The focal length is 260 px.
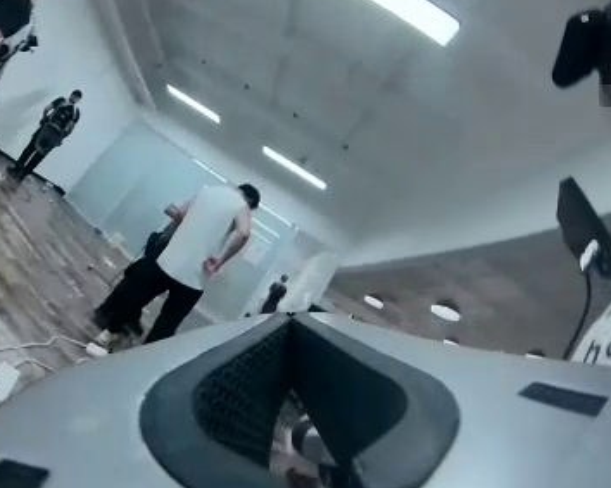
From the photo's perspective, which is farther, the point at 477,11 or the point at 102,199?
the point at 102,199

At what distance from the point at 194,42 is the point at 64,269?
415.9 cm

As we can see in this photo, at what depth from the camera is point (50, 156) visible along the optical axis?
324.4cm

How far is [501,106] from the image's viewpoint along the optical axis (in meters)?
2.21

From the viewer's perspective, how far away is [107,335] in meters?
1.65

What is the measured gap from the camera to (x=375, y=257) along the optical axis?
4010 millimetres

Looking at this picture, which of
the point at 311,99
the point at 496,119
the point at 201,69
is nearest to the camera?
the point at 496,119

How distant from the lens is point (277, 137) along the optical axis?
15.844 feet

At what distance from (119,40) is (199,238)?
3.88 meters

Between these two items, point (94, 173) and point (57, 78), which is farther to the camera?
point (94, 173)

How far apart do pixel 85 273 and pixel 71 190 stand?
309.4cm

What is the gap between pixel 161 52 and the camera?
10.535 ft

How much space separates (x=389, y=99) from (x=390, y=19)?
1072 mm

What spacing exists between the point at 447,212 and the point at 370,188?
2298 mm

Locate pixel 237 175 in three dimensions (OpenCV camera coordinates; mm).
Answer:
(-1339, -1332, 4885)

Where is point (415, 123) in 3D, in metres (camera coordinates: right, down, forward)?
(1.492, -1.547, 3.109)

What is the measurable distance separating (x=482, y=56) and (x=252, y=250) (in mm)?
4440

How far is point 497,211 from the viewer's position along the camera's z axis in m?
2.04

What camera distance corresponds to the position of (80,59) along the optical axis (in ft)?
8.51

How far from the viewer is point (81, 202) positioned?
4.02 m

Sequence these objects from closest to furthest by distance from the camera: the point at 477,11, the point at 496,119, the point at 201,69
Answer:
the point at 477,11, the point at 496,119, the point at 201,69

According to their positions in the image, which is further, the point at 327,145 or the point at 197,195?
the point at 327,145

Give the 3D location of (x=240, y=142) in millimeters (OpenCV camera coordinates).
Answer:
(-1319, -2051, 4928)
